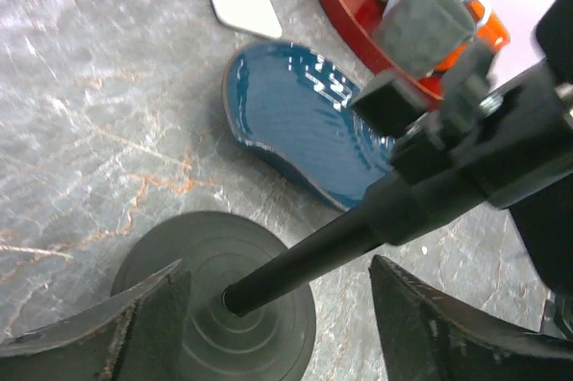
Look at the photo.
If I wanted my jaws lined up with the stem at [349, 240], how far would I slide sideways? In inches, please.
right: 0.9 inches
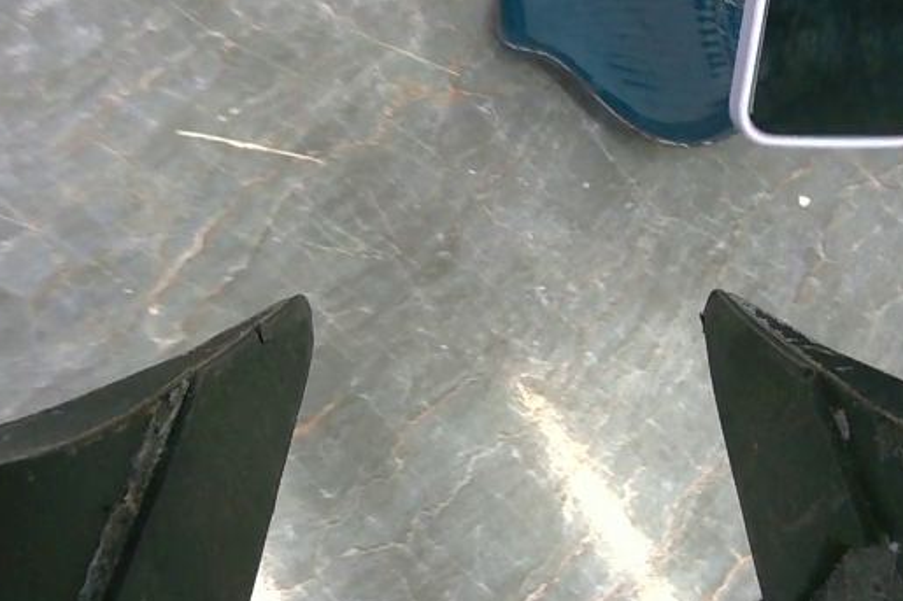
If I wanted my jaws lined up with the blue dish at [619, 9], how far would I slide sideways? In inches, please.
right: 2.5 inches
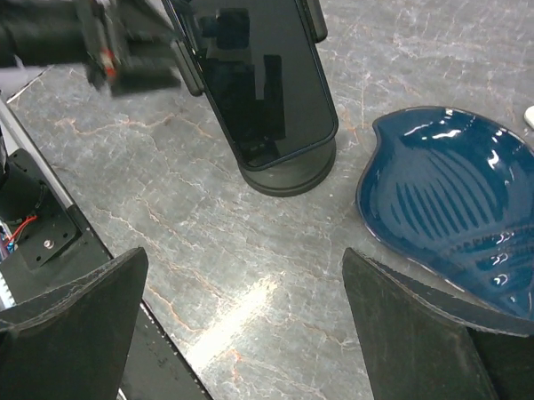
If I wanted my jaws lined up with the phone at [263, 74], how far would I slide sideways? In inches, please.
right: 0.5 inches
